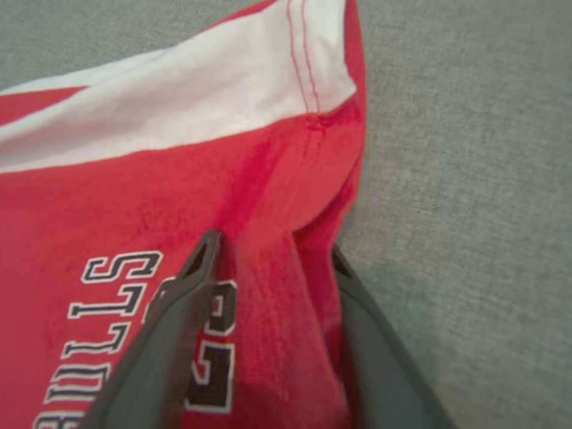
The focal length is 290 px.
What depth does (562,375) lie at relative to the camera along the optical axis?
0.074m

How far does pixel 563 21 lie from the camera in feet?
0.332

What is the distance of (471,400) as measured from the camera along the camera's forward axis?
0.248 ft

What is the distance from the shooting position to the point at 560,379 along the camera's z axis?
0.074 m
